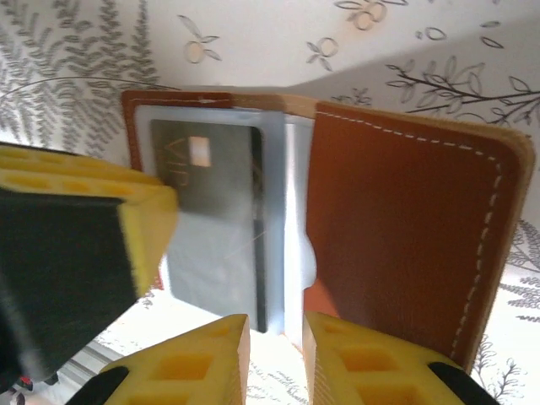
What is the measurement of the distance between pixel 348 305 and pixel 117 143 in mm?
131

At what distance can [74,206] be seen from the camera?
0.281 ft

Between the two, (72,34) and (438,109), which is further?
(72,34)

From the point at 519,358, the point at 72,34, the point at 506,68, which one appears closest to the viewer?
the point at 506,68

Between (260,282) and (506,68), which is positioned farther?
(260,282)

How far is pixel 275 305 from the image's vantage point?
0.14 m

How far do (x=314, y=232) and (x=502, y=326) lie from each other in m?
0.07

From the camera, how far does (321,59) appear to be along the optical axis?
106mm

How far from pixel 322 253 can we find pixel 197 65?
8.5cm

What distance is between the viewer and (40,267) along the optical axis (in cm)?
8.4

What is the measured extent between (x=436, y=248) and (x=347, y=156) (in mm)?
34

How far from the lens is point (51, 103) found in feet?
0.56

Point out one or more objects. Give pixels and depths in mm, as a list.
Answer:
- card holder (396,219): 86 mm

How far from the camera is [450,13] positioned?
8.7 centimetres

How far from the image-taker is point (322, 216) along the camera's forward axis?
0.343 ft

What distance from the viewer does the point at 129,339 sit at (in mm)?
225

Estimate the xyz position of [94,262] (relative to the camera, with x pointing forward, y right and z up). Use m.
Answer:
(0.094, -0.052, -0.017)

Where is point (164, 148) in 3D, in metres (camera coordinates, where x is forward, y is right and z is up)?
(0.132, -0.043, 0.021)
